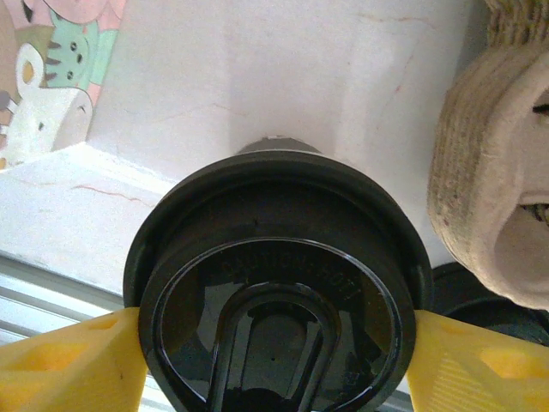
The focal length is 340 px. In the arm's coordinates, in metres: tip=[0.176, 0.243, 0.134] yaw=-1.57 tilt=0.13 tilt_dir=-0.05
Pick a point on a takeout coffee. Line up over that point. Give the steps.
Takeout coffee: pixel (274, 258)
Going straight down, the gripper lands at: (277, 326)
Gap right in the picture ~ -0.002 m
Gap up in the picture ~ 0.025 m
Picture right, in the arm's axes = (cos(yaw), sin(yaw)) = (cos(-1.57), sin(-1.57)) = (0.001, -1.000)
Picture up, in the arm's axes = (-sin(yaw), cos(yaw)) = (1.000, 0.001)
Move = gap right * picture right + gap up * picture up = -0.002 * (0.001, -1.000) + 0.025 * (1.000, 0.001) = (0.025, 0.002) m
Goal = tip + move = (0.176, 0.243) + (0.025, 0.002) = (0.201, 0.245) m
Length of the move = sqrt(0.025**2 + 0.002**2) = 0.025 m
Lined up before moving (within 0.02 m)? 0.025 >= 0.02, so no
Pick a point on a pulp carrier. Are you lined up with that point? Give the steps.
Pulp carrier: pixel (497, 172)
Going straight down, the gripper lands at: (277, 326)
Gap right in the picture ~ 0.077 m
Gap up in the picture ~ 0.036 m
Picture right, in the arm's axes = (cos(yaw), sin(yaw)) = (cos(-1.57), sin(-1.57)) = (0.001, -1.000)
Picture up, in the arm's axes = (-sin(yaw), cos(yaw)) = (1.000, 0.001)
Move = gap right * picture right + gap up * picture up = 0.077 * (0.001, -1.000) + 0.036 * (1.000, 0.001) = (0.036, -0.077) m
Goal = tip + move = (0.176, 0.243) + (0.036, -0.077) = (0.212, 0.166) m
Length of the move = sqrt(0.036**2 + (-0.077)**2) = 0.085 m
Lined up (within 0.02 m)? 0.085 >= 0.02, so no
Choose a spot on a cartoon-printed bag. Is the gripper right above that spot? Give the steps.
Cartoon-printed bag: pixel (51, 77)
Going straight down, the gripper lands at: (277, 326)
Gap right in the picture ~ -0.097 m
Gap up in the picture ~ 0.067 m
Picture right, in the arm's axes = (cos(yaw), sin(yaw)) = (cos(-1.57), sin(-1.57)) = (0.001, -1.000)
Picture up, in the arm's axes = (-sin(yaw), cos(yaw)) = (1.000, 0.001)
Move = gap right * picture right + gap up * picture up = -0.097 * (0.001, -1.000) + 0.067 * (1.000, 0.001) = (0.067, 0.097) m
Goal = tip + move = (0.176, 0.243) + (0.067, 0.097) = (0.243, 0.340) m
Length of the move = sqrt(0.067**2 + 0.097**2) = 0.118 m
Lined up (within 0.02 m)? 0.118 >= 0.02, so no
